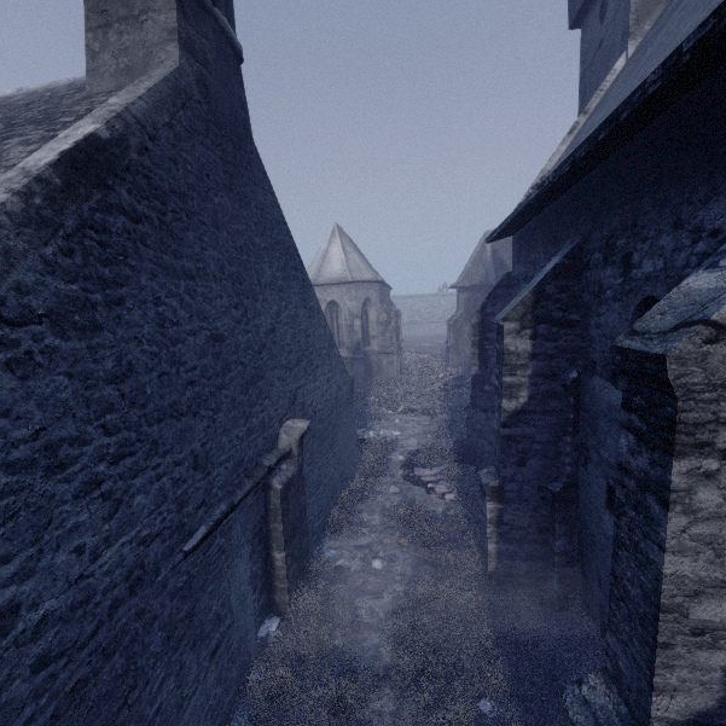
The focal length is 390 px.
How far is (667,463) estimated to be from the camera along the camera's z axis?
2357 millimetres

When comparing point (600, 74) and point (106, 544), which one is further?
point (600, 74)

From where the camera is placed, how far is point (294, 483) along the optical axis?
277 inches

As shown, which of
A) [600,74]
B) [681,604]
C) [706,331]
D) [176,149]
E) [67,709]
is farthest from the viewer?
[600,74]

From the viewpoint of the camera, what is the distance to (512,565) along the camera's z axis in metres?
6.94

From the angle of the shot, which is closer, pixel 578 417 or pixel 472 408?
pixel 578 417

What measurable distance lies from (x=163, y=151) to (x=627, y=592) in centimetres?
574

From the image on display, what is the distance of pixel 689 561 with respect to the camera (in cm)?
236

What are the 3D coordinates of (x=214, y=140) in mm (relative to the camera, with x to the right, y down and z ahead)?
(-2040, -3042, 5236)

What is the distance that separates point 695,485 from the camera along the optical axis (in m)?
2.30

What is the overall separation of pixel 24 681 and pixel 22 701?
11 cm

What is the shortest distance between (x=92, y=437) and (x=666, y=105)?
5.98 meters

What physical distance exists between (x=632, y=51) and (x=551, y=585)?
1191cm

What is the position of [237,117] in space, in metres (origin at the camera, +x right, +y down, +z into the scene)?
(-1.95, -3.80, 5.93)

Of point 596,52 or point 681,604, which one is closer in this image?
point 681,604

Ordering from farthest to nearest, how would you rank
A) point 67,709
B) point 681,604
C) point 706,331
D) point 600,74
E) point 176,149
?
point 600,74, point 176,149, point 67,709, point 681,604, point 706,331

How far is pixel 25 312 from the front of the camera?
249cm

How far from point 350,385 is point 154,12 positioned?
9.55 metres

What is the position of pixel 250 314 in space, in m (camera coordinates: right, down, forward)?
(-1.82, -0.78, 6.22)

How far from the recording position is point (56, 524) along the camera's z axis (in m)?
2.65

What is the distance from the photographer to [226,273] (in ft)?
18.0

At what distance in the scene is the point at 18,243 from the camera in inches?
97.5

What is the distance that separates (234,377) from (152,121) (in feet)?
10.5
